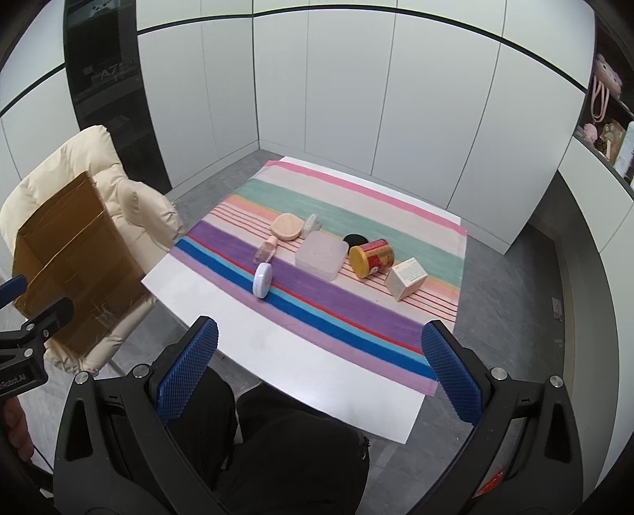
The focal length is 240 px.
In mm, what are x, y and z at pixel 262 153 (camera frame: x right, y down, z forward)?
(-403, -708, 1659)

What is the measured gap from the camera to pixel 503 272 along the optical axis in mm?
1023

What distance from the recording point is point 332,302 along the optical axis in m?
0.40

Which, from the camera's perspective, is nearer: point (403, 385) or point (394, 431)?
point (394, 431)

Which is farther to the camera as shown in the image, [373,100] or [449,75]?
[373,100]

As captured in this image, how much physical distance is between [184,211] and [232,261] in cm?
101.2

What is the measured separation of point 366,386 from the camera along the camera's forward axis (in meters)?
0.31

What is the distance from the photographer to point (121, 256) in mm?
341

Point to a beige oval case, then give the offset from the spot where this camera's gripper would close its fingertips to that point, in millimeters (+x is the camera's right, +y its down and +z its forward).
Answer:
[286, 227], offset (-64, -81, 356)

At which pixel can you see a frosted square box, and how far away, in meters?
(321, 256), 0.428 meters

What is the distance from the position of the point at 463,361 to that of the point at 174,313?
0.43m

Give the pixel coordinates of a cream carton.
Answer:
(406, 278)

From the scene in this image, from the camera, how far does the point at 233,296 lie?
395mm

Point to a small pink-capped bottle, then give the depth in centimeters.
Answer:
(266, 250), 44.4 centimeters

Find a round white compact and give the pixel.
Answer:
(262, 280)

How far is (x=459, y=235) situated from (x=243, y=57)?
153.5cm

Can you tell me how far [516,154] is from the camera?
2.478ft

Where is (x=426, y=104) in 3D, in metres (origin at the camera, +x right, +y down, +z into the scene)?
(0.494, -0.662, 0.892)

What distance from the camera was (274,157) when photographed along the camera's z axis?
1.61m

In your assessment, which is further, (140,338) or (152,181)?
(152,181)

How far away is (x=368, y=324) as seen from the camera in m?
0.37

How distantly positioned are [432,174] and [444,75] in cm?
51.9

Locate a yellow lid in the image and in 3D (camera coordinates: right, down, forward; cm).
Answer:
(360, 263), at (7.1, 2.3, 40.7)
